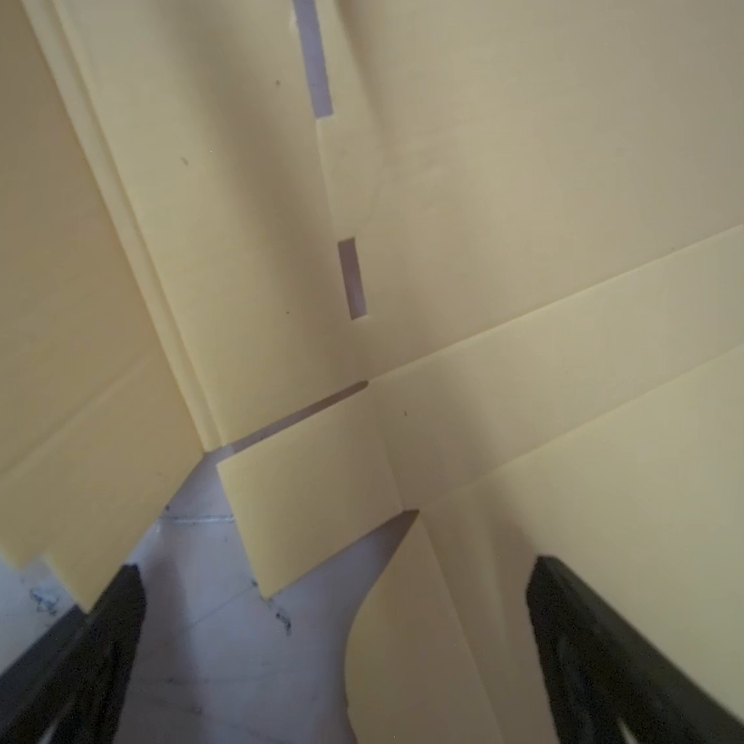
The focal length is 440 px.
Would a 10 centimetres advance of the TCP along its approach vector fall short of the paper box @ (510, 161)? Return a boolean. false
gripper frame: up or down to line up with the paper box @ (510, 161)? up
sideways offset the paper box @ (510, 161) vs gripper right: 48 millimetres
